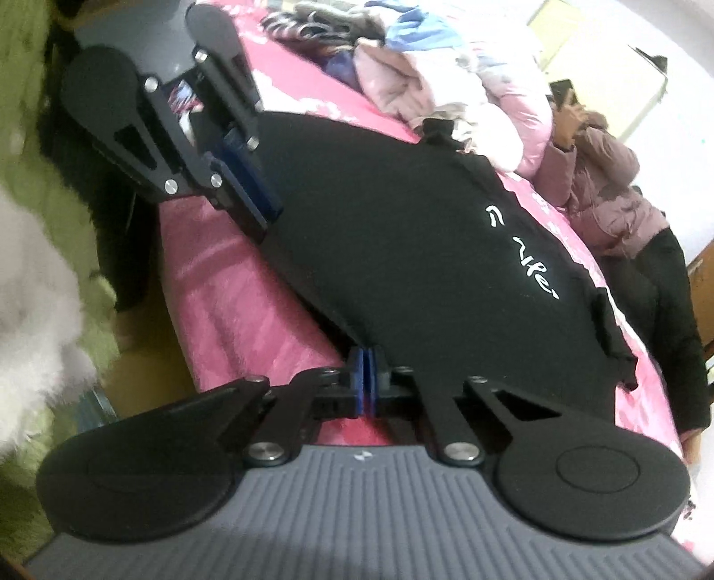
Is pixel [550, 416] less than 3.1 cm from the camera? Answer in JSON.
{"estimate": false}
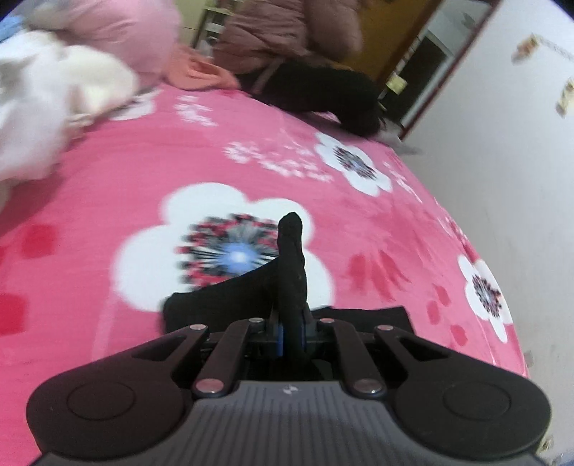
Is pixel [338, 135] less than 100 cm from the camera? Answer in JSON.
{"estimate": true}
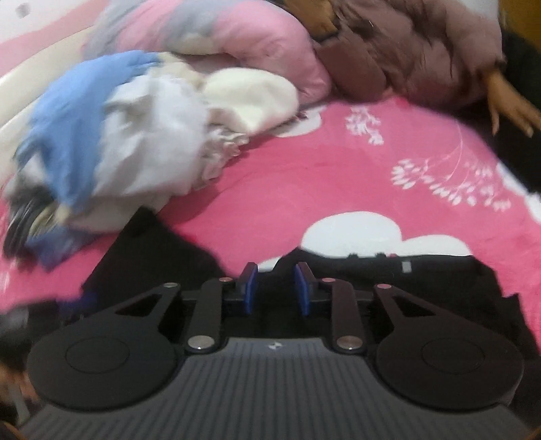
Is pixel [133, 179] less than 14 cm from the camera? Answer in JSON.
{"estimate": false}
